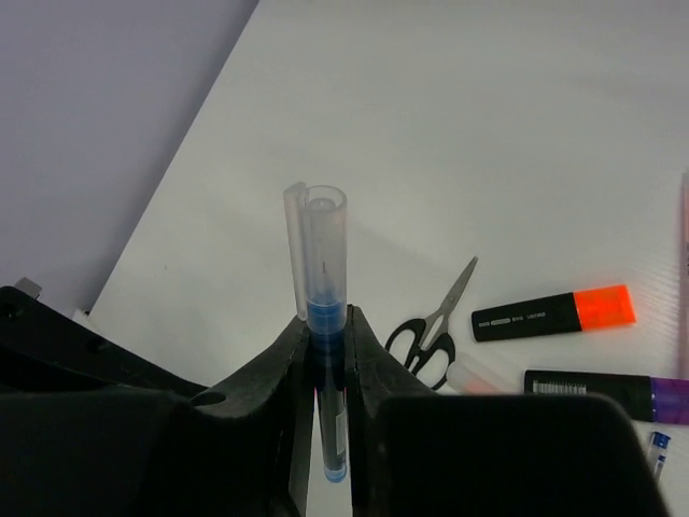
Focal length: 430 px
[request] Next: the orange highlighter near (549, 312) or the scissors near (436, 324), which is closer to the camera?
[reply] The orange highlighter.
[request] please estimate depth for the spot at pixel (464, 225)
Give it in mm. Roughly is fine.
[reply] Roughly 358 mm.
[request] Please report the distance between the lens and the spot at pixel (122, 456). Give it in mm. Roughly is fine.
[reply] Roughly 31 mm.
[request] What is the true 3D distance from the orange highlighter near (549, 312) to the scissors near (436, 324), in mm? Roughly is fine.
[reply] Roughly 87 mm.
[request] camera to the spot at pixel (181, 38) distance pls
Give it in mm. Roughly is fine.
[reply] Roughly 572 mm.
[request] I'm wondering how far the spot at pixel (181, 38) is from the spot at pixel (69, 136). Give it in mm. Roughly is fine.
[reply] Roughly 196 mm.
[request] Depth reading at the spot at pixel (69, 136), in mm? Roughly is fine.
[reply] Roughly 524 mm.
